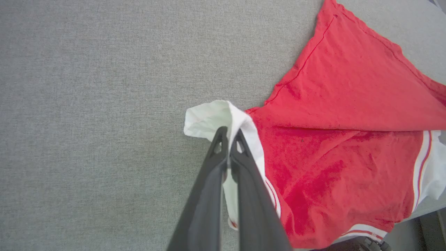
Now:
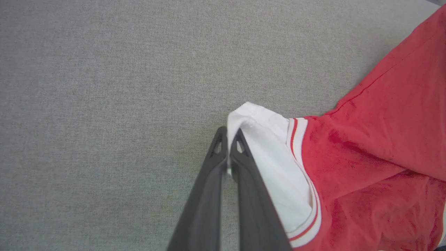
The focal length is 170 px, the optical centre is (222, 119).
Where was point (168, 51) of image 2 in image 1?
[134, 45]
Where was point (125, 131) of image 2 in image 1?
[94, 125]
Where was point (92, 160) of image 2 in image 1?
[62, 156]
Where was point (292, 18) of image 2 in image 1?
[256, 8]
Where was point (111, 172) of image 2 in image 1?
[82, 165]
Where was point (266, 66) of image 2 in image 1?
[232, 54]
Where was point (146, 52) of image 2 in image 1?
[112, 47]
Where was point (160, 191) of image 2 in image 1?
[132, 181]
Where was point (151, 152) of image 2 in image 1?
[121, 144]
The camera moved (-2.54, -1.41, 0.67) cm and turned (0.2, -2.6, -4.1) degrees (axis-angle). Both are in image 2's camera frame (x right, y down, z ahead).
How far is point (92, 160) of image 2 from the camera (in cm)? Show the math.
Same point in image 1: (62, 156)
Lens distortion: too large to triangulate
Depth ≈ 15.7 cm
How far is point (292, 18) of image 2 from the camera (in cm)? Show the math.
Same point in image 1: (256, 8)
Lens distortion: small
Without the rotation = (256, 8) rotated by (-0.2, 2.6, 4.1) degrees = (272, 11)
Parallax in x = 272 − 292 = -20 px
Pixels from centre = 272 − 222 = 50 px
Depth = (focal length × move right − pixels from centre × move ahead) / parallax = (170 × (-2.54) − 50 × 0.67) / (-20) = (-431.8 − 33.5) / (-20) = -465.3 / (-20) = 23.3 cm
